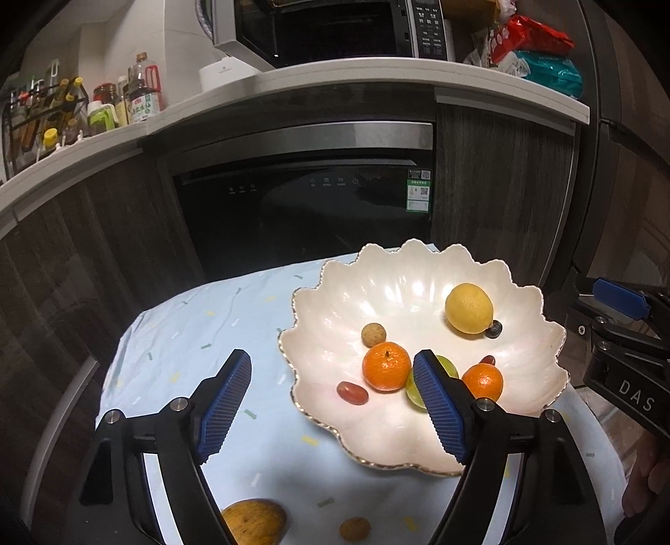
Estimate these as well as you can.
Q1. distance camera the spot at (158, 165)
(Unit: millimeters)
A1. Estimated at 485 millimeters.

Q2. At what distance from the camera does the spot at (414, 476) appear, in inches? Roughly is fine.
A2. Roughly 6 inches from the viewpoint.

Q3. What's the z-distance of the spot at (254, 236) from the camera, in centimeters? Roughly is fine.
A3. I'd estimate 58 centimeters.

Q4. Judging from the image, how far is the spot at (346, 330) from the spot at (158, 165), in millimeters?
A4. roughly 601 millimeters

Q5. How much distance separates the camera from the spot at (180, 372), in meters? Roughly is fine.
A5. About 0.26 meters from the camera.

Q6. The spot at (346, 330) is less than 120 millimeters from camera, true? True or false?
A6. False

